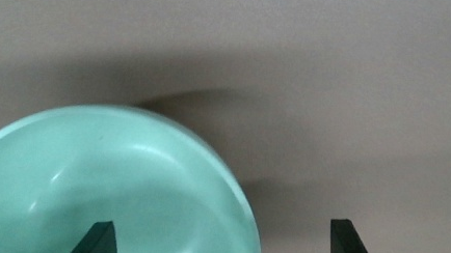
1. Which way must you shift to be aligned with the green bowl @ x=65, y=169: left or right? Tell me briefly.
Compared with the jaws, the green bowl @ x=65, y=169 is off to the left.
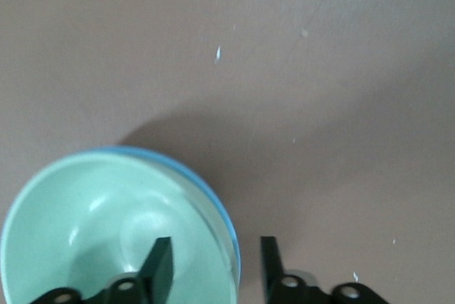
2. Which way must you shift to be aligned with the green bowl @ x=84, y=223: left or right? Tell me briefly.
Compared with the jaws, the green bowl @ x=84, y=223 is off to the left.
